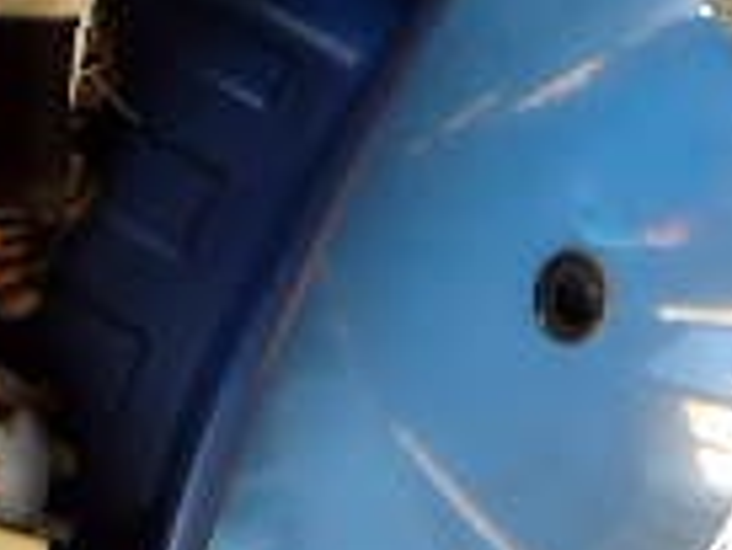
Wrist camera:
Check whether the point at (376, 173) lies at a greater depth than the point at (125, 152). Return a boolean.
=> true
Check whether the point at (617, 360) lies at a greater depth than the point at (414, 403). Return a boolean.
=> true
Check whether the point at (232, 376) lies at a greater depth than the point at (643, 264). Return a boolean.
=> false
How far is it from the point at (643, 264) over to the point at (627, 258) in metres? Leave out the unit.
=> 0.024
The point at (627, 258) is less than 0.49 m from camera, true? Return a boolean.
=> true
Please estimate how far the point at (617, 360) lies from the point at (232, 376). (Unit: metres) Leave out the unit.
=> 0.310
